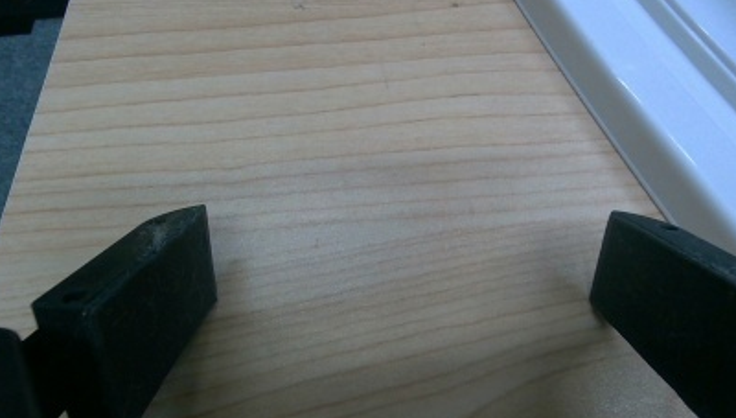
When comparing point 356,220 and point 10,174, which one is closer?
point 356,220

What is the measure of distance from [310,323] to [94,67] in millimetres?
107

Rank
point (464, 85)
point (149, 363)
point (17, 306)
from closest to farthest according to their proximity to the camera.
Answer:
point (149, 363) → point (17, 306) → point (464, 85)

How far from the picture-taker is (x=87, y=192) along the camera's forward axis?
106mm

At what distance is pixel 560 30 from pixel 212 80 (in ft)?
0.365

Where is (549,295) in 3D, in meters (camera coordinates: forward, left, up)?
(0.097, -0.044, -0.021)

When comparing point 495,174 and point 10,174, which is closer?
point 495,174

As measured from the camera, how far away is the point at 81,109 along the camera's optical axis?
0.117 m

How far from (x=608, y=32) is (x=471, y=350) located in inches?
4.10

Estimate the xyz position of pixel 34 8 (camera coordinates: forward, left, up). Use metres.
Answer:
(0.996, 0.847, 0.509)

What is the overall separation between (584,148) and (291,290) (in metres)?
0.091

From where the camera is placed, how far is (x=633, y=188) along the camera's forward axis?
0.110 meters

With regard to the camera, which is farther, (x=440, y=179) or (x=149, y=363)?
(x=440, y=179)

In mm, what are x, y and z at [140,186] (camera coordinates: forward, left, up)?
(107, 62, 6)

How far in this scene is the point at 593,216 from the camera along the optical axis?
10.6 cm

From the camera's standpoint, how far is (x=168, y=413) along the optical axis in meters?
0.084

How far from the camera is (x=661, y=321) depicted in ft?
0.222

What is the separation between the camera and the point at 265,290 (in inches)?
3.78

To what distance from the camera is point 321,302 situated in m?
0.095

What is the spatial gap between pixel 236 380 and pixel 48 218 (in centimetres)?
6.7

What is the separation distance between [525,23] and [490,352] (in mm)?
110

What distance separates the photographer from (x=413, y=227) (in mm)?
104

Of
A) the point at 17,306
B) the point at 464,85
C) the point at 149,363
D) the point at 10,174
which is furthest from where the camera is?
the point at 10,174
